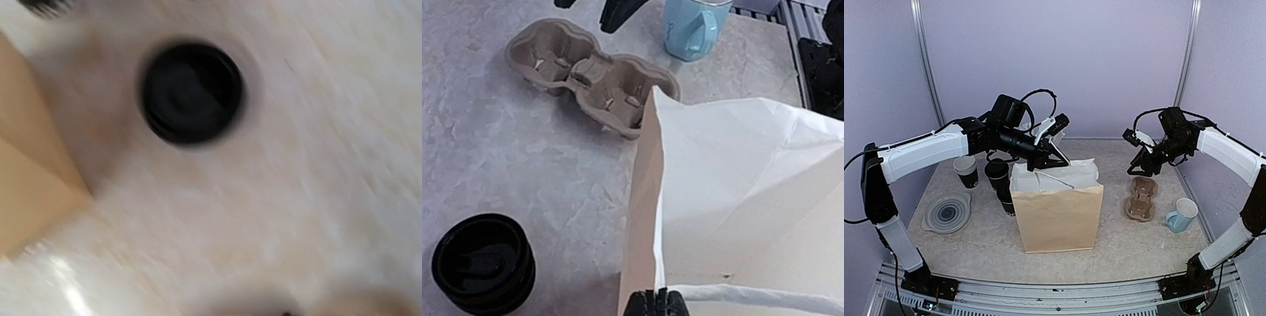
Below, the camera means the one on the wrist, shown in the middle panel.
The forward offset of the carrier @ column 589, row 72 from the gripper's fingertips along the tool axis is 0.348 m.
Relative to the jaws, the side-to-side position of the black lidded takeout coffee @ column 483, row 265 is 0.145 m to the left.
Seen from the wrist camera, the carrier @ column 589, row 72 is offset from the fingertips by 0.068 m to the left.
